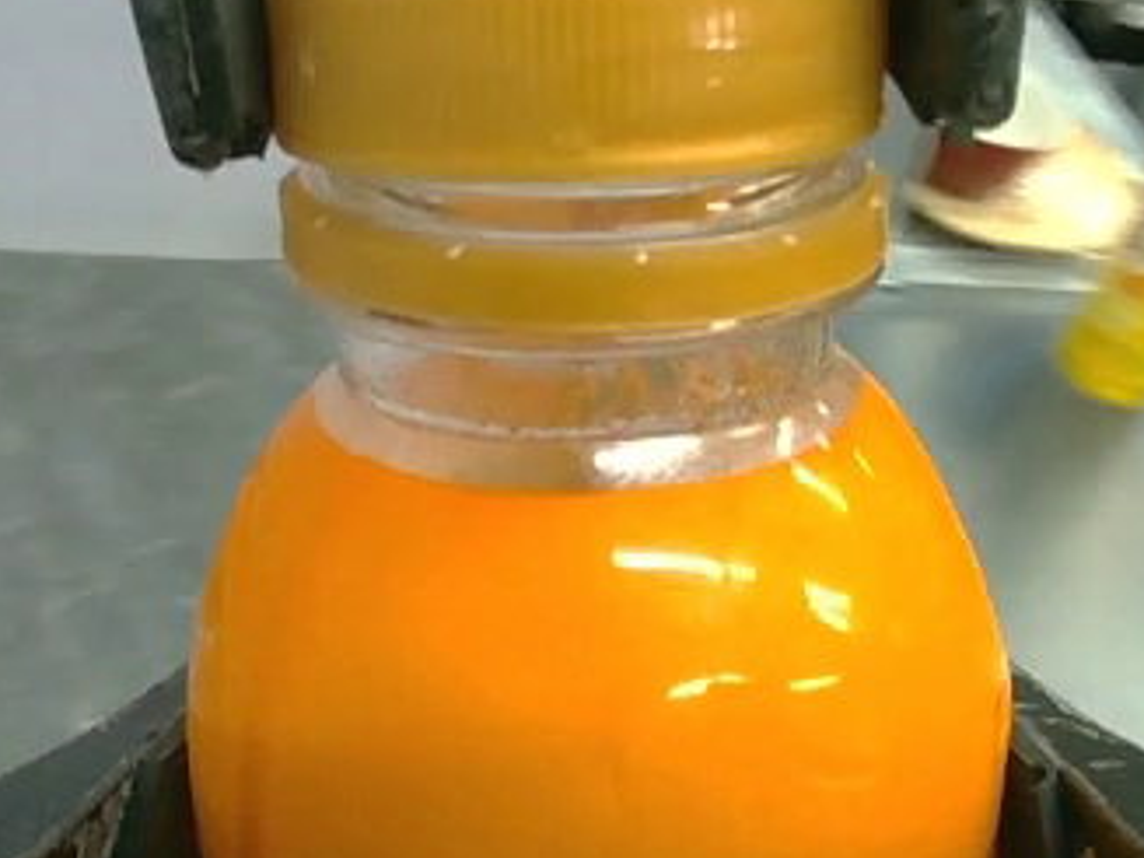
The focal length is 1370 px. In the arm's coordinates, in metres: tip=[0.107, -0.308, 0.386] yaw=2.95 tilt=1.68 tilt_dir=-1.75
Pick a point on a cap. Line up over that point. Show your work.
Cap: at (498, 36)
Where the gripper would land: (600, 631)
Gap right in the image ≈ -0.018 m
Gap up in the image ≈ -0.023 m, after correcting for the viewing angle (in raw pixels, the point is above the landing spot)
Image right, in the arm's axes = (cos(yaw), sin(yaw)) = (cos(2.95), sin(2.95)) = (-0.982, 0.190)
Image up, in the arm's axes = (-sin(yaw), cos(yaw)) = (-0.190, -0.982)
Move = gap right × image right + gap up × image up = -0.018 × (-0.982, 0.190) + (-0.023) × (-0.190, -0.982) = (0.022, 0.019) m
New position = tip + move = (0.107, -0.308) + (0.022, 0.019) = (0.129, -0.289) m
Distance to move = √(0.022² + 0.019²) = 0.029 m
Already lined up (within 0.02 m)? 0.029 ≥ 0.02, so no
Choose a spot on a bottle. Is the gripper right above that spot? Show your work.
Bottle: at (599, 663)
Where the gripper would land: (600, 631)
Gap right in the image ≈ -0.009 m
Gap up in the image ≈ -0.044 m
Image right, in the arm's axes = (cos(yaw), sin(yaw)) = (cos(2.95), sin(2.95)) = (-0.982, 0.190)
Image up, in the arm's axes = (-sin(yaw), cos(yaw)) = (-0.190, -0.982)
Move = gap right × image right + gap up × image up = -0.009 × (-0.982, 0.190) + (-0.044) × (-0.190, -0.982) = (0.017, 0.041) m
New position = tip + move = (0.107, -0.308) + (0.017, 0.041) = (0.124, -0.267) m
Distance to move = √(0.017² + 0.041²) = 0.044 m
Lined up (within 0.02 m)? 0.044 ≥ 0.02, so no
